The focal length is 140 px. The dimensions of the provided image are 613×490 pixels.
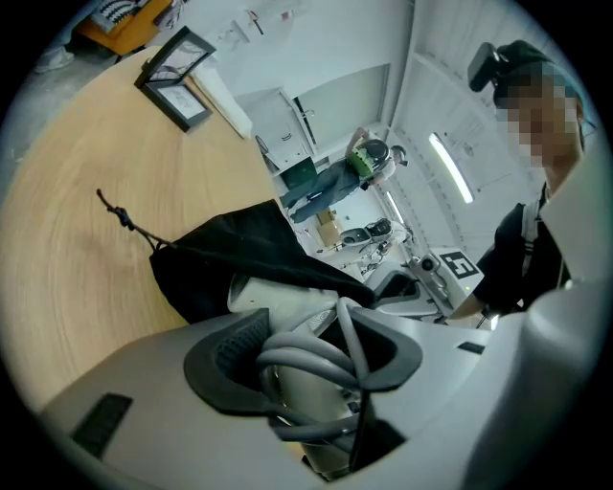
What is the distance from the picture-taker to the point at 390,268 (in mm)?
181

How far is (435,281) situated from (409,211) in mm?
4693

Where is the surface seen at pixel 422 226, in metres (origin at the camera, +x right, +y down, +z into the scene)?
(3.416, -0.401, 3.466)

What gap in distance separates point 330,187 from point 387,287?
4.828 ft

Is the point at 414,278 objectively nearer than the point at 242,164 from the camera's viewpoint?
Yes

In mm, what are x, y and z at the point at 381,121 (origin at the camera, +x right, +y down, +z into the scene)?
(1657, -2563, 2341)

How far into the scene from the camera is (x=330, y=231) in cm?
361.6

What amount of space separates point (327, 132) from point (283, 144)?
4.398ft

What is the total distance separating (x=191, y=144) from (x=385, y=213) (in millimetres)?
5322

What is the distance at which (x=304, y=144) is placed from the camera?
174.4 cm

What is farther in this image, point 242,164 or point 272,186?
point 272,186

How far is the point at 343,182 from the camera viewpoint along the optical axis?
1.396m

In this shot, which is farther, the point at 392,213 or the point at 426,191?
the point at 392,213

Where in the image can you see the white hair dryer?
(278, 298)

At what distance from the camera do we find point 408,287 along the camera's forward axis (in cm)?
16.7

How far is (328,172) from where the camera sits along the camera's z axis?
1426 mm

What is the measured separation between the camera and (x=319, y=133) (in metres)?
2.342

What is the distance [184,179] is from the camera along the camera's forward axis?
0.140m
